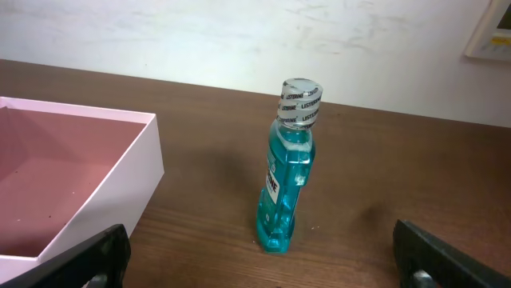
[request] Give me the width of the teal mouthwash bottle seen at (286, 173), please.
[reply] 3.7 cm
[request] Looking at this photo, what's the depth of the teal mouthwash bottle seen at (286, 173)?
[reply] 21.1 cm
